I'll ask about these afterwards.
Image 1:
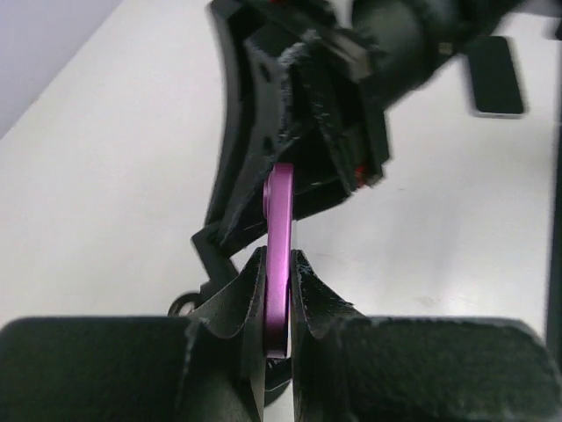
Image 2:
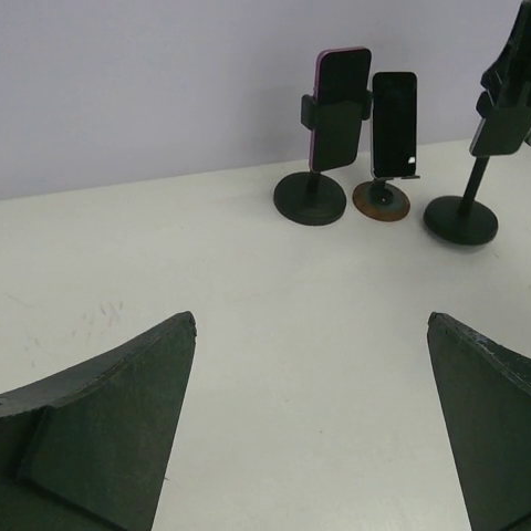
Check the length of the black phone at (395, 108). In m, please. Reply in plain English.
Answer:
Best guess, 0.142 meters.
